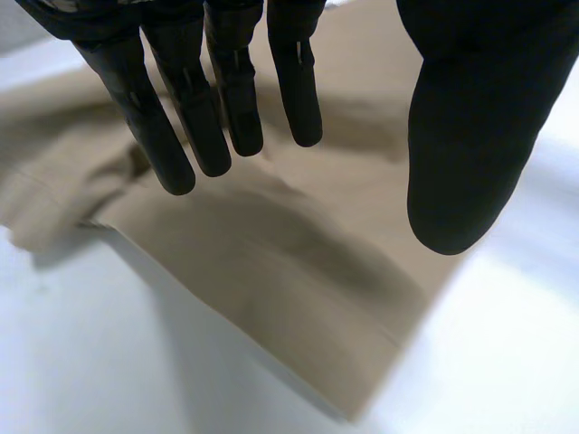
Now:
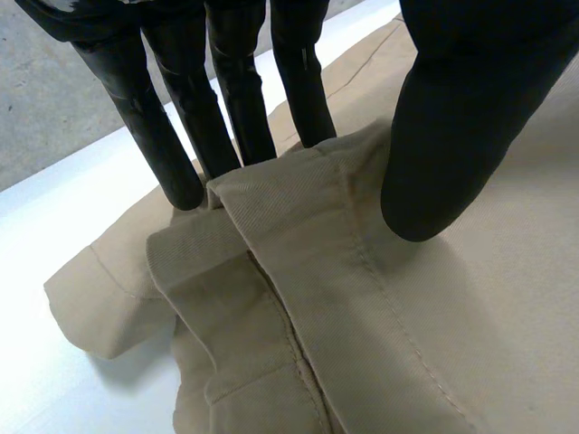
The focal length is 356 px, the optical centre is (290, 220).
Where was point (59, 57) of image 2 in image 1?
out of view
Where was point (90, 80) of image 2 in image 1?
out of view
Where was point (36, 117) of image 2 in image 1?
out of view
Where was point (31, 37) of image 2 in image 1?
out of view
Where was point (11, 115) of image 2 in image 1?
out of view
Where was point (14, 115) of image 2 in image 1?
out of view
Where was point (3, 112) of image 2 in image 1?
out of view
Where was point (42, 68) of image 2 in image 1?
out of view
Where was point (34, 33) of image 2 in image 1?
out of view
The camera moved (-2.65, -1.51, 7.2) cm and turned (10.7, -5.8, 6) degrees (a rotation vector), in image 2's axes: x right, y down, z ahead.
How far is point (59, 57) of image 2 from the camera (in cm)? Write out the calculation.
Match in image 1: out of view, so can't triangulate
Estimated depth ≈ 55.8 cm
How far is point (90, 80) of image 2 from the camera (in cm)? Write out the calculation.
Match in image 1: out of view, so can't triangulate
Estimated depth ≈ 59.1 cm
